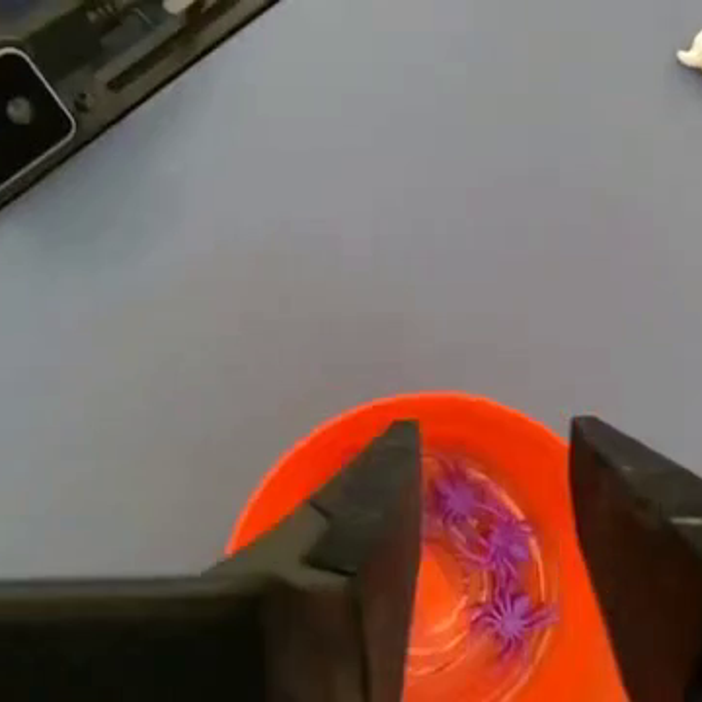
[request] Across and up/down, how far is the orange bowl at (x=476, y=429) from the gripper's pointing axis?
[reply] right by 4 mm and down by 37 mm
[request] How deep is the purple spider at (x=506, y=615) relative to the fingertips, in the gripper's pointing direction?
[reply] 70 mm
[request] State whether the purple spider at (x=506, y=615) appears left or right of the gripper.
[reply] right
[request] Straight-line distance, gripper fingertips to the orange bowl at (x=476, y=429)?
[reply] 91 mm
